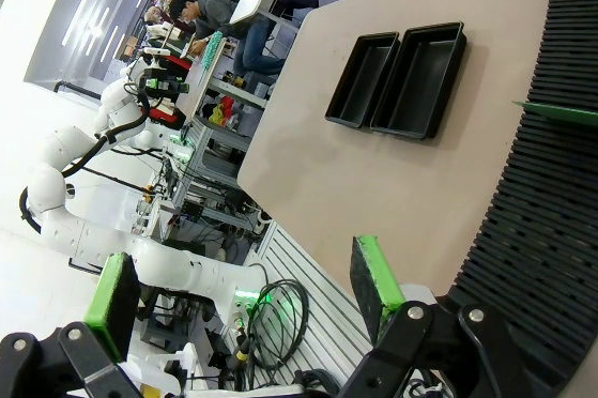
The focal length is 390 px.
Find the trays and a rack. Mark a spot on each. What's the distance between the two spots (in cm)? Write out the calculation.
Trays: pixel (362, 78), depth ≈ 75.1 cm
Rack: pixel (549, 228), depth ≈ 29.7 cm
Gap in the image plane ≈ 23.2 cm
Depth gap = 75.1 - 29.7 = 45.4 cm
Total distance = √(gap in the image plane² + depth gap²) = √(23.2² + 45.4²) = 51.0 cm
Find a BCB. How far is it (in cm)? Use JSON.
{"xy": [560, 112], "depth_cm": 29.9}
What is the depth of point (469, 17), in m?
0.521
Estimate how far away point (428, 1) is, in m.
0.631
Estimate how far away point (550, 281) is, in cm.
27.4
